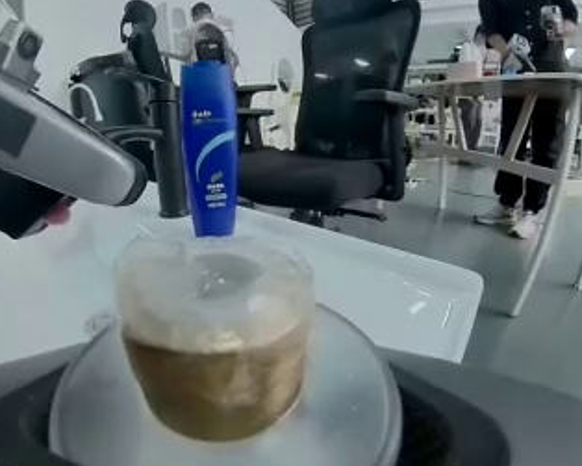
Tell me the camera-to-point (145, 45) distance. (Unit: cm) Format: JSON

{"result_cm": 82.5}

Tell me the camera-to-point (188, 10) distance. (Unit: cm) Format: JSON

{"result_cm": 227.1}

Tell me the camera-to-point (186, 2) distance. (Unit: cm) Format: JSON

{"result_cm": 226.9}

